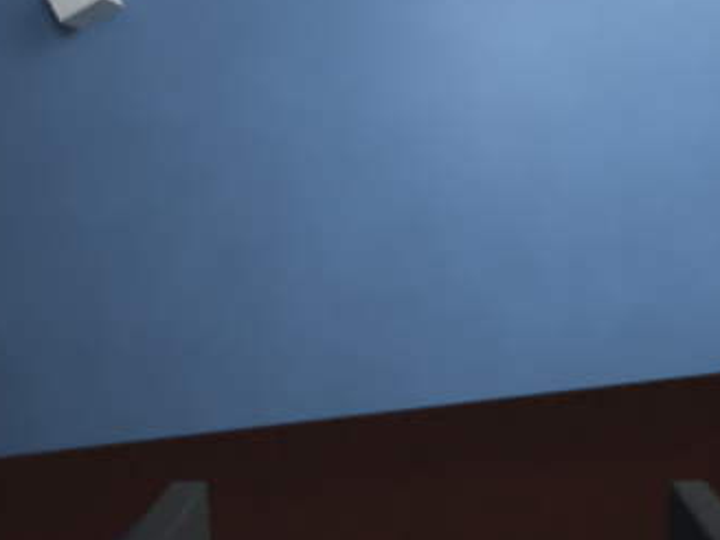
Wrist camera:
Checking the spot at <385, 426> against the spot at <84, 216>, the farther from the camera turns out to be the spot at <385, 426>.
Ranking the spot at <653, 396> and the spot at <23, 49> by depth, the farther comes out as the spot at <653, 396>.
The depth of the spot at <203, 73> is 369mm.
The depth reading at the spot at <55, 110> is 386mm.
